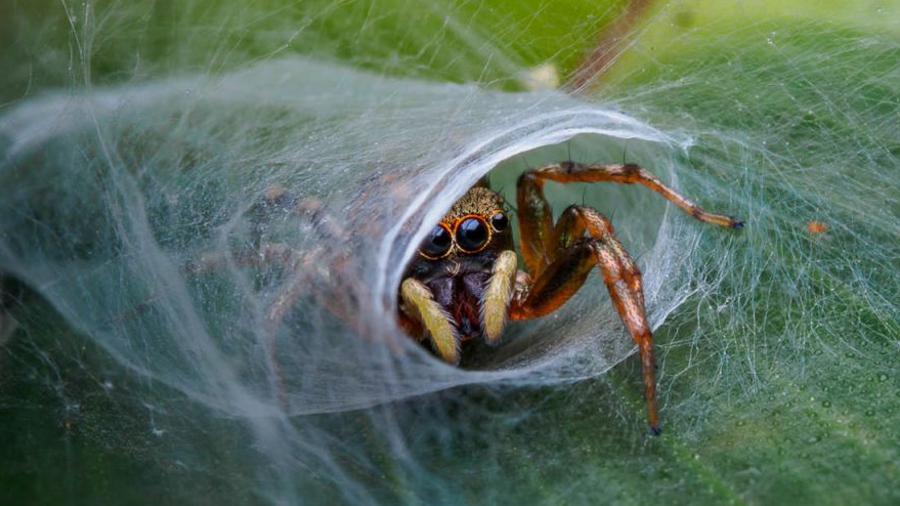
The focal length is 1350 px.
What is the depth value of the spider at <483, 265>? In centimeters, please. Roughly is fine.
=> The spider at <483, 265> sits about 4 cm away.
